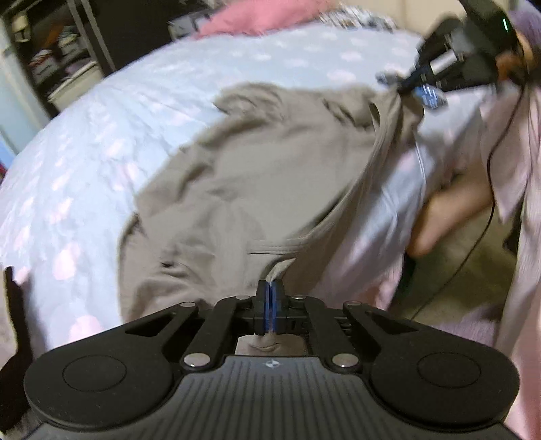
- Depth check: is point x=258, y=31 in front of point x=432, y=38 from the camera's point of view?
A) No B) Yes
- A)
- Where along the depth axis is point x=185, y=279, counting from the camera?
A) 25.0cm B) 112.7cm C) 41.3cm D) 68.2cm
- A)
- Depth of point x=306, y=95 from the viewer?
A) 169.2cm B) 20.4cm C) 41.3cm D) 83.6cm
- C)
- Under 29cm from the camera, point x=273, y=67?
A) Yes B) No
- B)
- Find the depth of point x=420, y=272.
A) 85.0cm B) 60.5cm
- B)
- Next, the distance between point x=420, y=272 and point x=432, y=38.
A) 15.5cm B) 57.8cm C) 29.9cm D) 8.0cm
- B)
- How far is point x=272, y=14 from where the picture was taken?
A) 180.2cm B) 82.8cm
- B)
